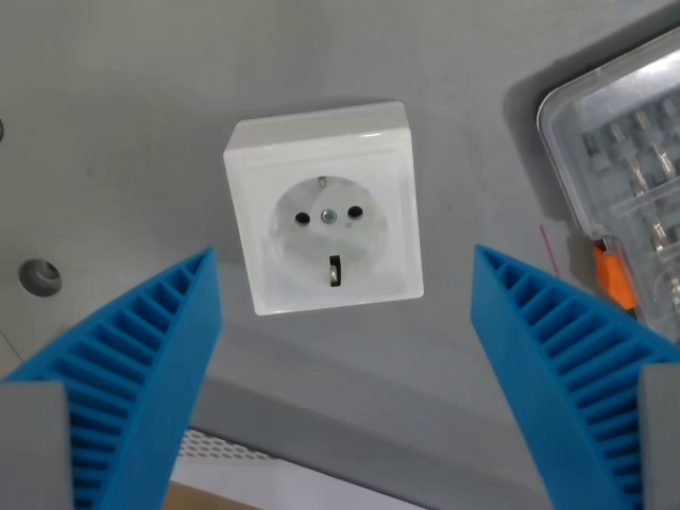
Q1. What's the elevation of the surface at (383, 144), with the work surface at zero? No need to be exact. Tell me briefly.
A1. Its height is 5 centimeters.

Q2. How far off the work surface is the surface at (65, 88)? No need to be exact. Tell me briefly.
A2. Its height is 0 centimeters.

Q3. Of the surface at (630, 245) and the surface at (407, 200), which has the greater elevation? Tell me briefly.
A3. It's the surface at (407, 200).

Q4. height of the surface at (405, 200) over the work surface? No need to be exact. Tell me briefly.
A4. Its height is 5 centimeters.

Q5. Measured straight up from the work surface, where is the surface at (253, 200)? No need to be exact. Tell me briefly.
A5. Its height is 5 centimeters.

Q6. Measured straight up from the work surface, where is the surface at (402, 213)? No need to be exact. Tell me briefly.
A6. Its height is 5 centimeters.

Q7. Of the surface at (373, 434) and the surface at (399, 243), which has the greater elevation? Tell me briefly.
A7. The surface at (399, 243) is higher.

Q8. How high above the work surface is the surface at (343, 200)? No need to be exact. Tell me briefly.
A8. It's 3 centimeters up.

